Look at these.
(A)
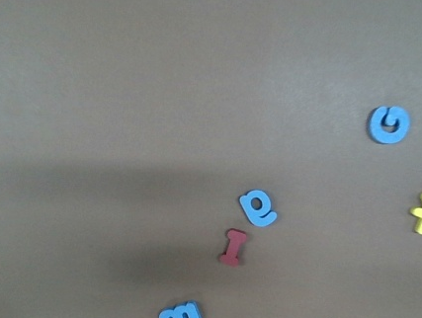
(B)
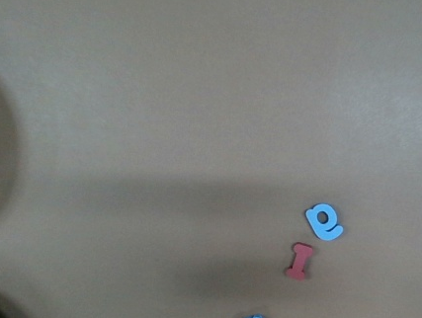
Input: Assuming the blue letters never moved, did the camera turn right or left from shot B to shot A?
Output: right
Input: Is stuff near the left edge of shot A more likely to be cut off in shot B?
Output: no
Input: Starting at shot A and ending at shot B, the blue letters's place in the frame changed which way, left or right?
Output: right
